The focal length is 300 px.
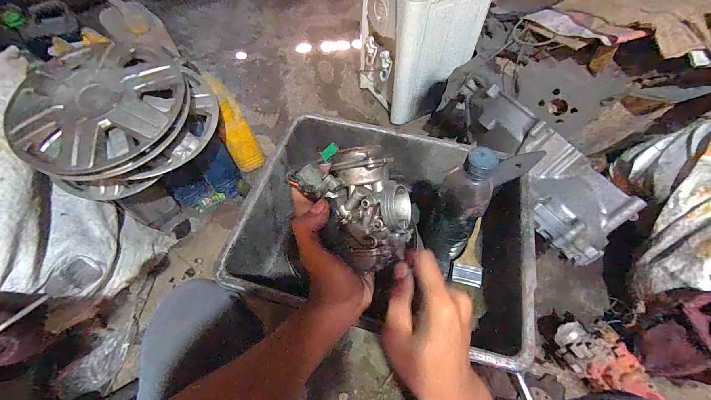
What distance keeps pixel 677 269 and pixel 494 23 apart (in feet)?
2.81

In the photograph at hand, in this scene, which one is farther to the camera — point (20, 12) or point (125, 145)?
point (20, 12)

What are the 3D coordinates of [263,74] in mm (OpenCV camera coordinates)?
(-394, -536, 1292)

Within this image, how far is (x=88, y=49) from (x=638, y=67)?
4.551ft

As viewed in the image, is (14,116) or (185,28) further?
(185,28)

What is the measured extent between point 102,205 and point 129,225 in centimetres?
9.0

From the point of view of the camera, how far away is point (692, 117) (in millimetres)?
903

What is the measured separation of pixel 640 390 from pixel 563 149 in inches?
21.30

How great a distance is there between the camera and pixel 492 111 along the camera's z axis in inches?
24.55

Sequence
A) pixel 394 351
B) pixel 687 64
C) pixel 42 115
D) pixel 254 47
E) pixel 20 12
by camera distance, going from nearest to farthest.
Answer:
pixel 394 351
pixel 42 115
pixel 687 64
pixel 20 12
pixel 254 47

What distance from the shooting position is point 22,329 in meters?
0.44

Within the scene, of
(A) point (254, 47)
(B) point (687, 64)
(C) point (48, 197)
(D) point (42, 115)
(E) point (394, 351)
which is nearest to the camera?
(E) point (394, 351)

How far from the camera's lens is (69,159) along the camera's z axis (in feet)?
1.91

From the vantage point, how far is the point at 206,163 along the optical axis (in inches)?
37.08

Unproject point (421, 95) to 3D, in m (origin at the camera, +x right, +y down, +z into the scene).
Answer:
(0.237, -0.373, 1.080)

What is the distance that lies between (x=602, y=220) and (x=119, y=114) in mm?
978

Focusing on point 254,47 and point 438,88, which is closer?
point 438,88

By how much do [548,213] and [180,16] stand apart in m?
1.87

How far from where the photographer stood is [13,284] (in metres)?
0.58

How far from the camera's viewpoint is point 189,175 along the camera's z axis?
0.93 m

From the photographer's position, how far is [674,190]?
2.382ft

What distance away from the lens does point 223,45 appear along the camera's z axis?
1.43 m

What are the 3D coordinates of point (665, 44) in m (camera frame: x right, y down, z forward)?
(0.740, -0.372, 0.720)
